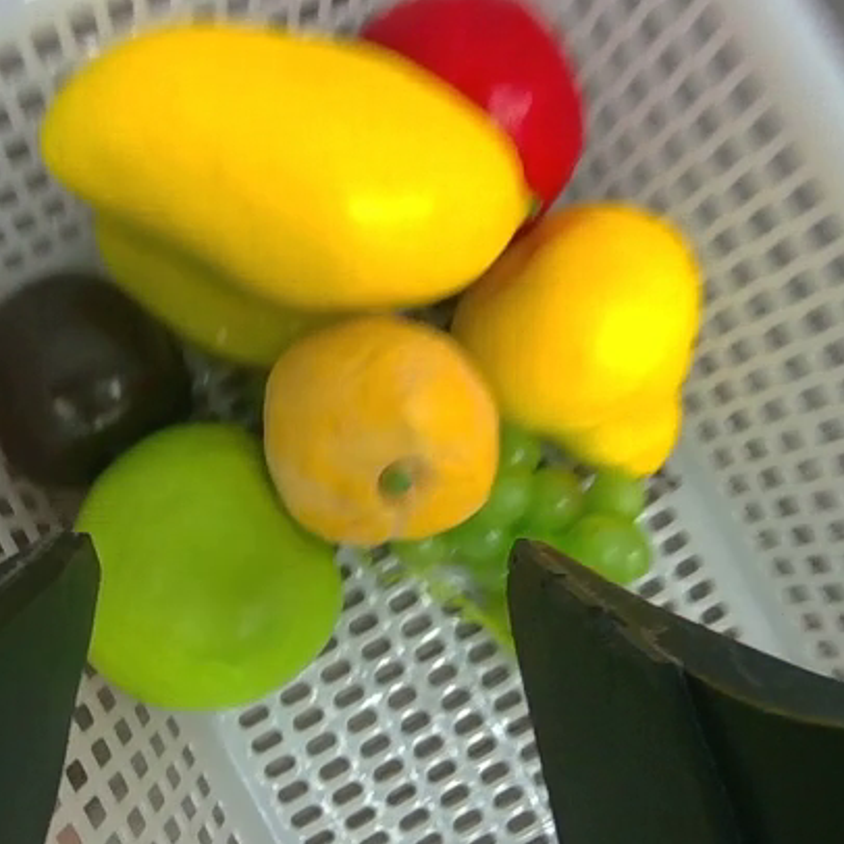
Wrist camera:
The orange at <383, 423> is roughly 5.8 centimeters across.
The yellow fruit at <323, 169> sits 18.2 centimeters from the camera.
The photo places the green fruit at <221, 595> at a depth of 20.6 centimeters.
The breadth of the yellow fruit at <323, 169> is about 6.2 centimeters.
Physically, the yellow fruit at <323, 169> is about 10.4 centimeters in length.
As far as I can tell, the orange at <383, 423> is 18.9 centimeters from the camera.
